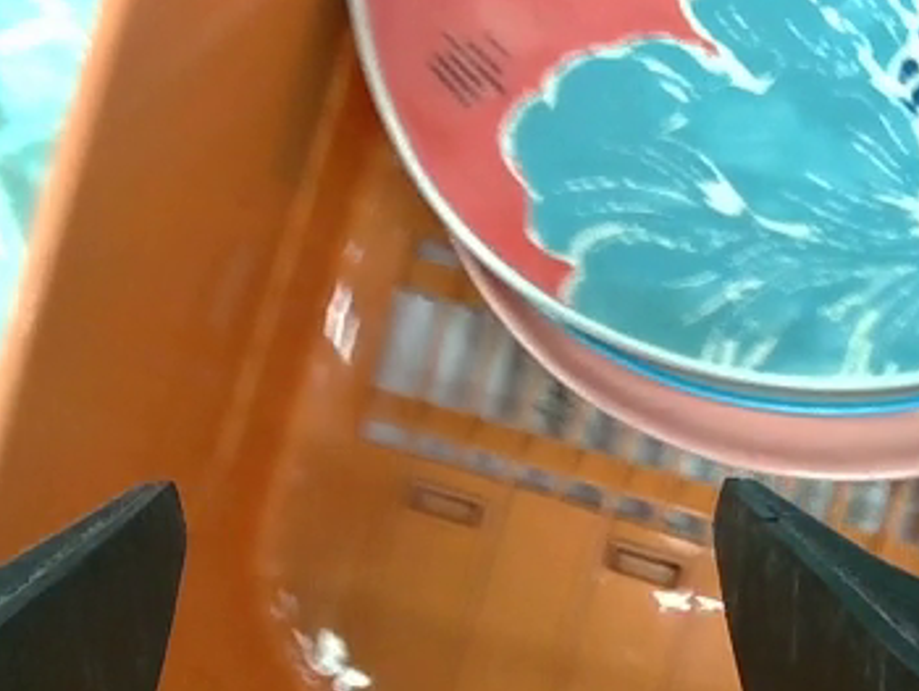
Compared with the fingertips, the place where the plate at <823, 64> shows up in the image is higher.
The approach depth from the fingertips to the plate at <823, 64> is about 5.1 inches.
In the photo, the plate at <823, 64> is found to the right of the gripper.
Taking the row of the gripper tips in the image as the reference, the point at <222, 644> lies below it.
